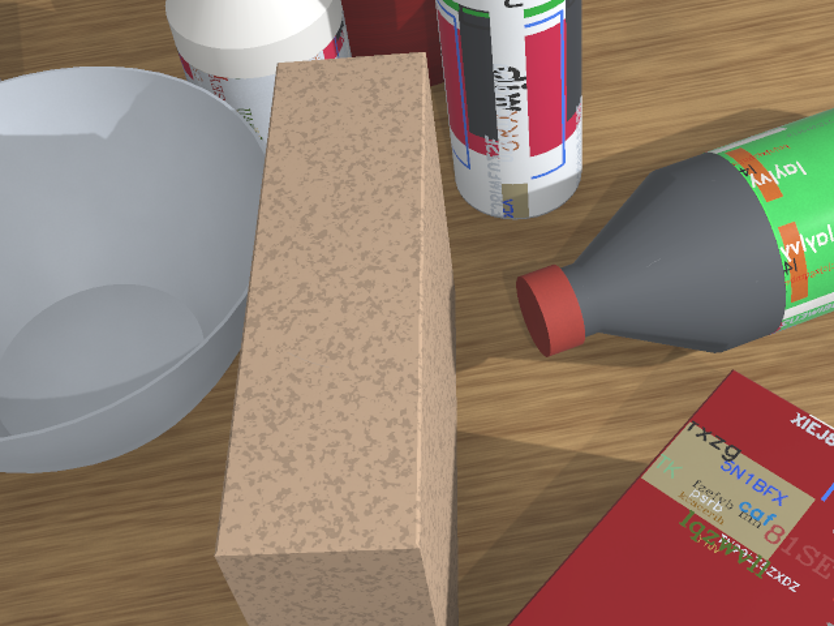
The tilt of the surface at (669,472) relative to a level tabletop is 0 deg.
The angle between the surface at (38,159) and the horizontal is 64 deg.
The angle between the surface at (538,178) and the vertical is 0 deg.
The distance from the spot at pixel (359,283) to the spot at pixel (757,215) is 15.1 centimeters.
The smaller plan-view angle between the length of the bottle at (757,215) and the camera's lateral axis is 20 deg.
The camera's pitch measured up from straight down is 39 deg.
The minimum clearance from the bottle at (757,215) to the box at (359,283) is 2.4 centimeters.
